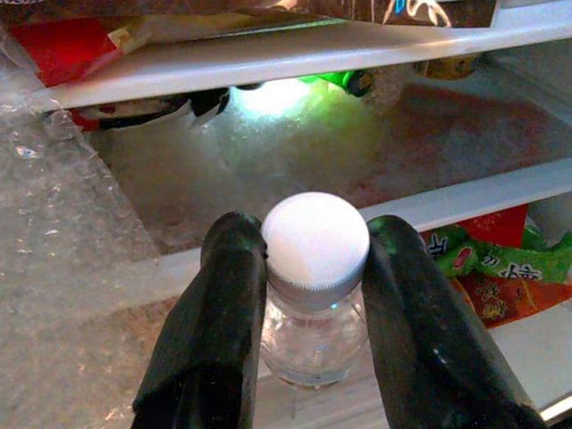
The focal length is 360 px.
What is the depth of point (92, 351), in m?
0.165
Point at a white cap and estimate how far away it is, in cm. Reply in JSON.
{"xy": [315, 232], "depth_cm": 8.9}
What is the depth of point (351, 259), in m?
0.085
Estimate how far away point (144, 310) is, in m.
0.183
